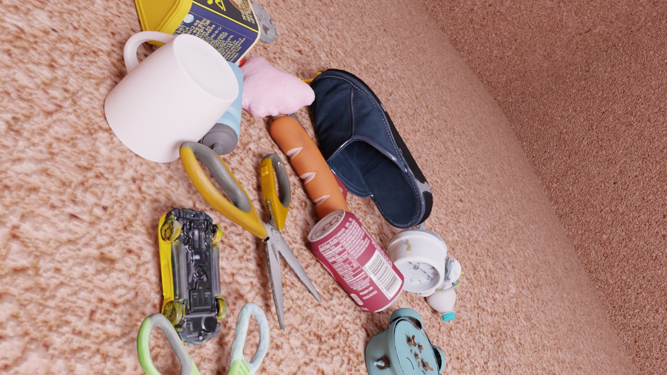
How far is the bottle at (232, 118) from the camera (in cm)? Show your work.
Edge pixels: (242, 72), (214, 152)
True size parallel to the image plane ≈ 8.9 cm
Apparent size = √((242 - 214)² + (152 - 72)²) = 85 px
Focal length ≈ 480 px
Distance = focal length × true size / apparent size = 480 × 8.9 / 85 = 50.3 cm
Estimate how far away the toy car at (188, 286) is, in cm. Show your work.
Edge pixels: (190, 208), (195, 345)
True size parallel to the image plane ≈ 10.5 cm
Apparent size = √((195 - 190)² + (345 - 208)²) = 137 px
Distance = focal length × true size / apparent size = 480 × 10.5 / 137 = 36.8 cm
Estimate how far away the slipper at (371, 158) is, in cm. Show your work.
Edge pixels: (319, 73), (409, 228)
True size parallel to the image plane ≈ 24.7 cm
Apparent size = √((409 - 319)² + (228 - 73)²) = 179 px
Distance = focal length × true size / apparent size = 480 × 24.7 / 179 = 66.2 cm
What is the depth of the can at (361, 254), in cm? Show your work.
Edge pixels: (321, 219), (392, 304)
True size parallel to the image plane ≈ 12.6 cm
Apparent size = √((392 - 321)² + (304 - 219)²) = 111 px
Distance = focal length × true size / apparent size = 480 × 12.6 / 111 = 54.5 cm
